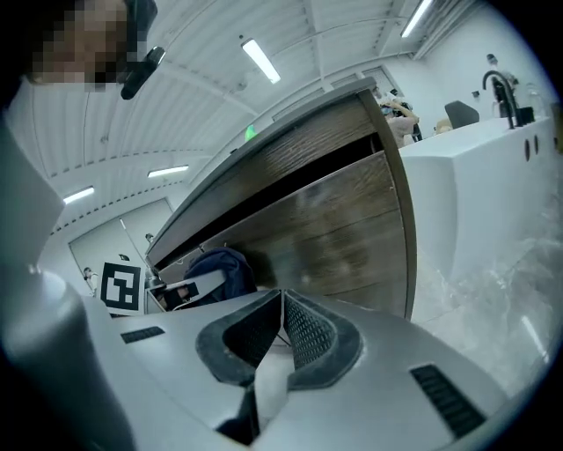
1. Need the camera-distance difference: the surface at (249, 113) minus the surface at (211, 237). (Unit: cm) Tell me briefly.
256.7 cm.
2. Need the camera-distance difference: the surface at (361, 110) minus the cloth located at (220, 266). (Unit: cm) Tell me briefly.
-10.2 cm.
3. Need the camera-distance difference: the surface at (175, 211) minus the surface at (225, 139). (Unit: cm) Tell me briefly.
-306.5 cm.
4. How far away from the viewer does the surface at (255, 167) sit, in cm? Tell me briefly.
That's 16.9 cm.
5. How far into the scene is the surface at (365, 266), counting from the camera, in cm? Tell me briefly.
Maybe 18.9 cm.
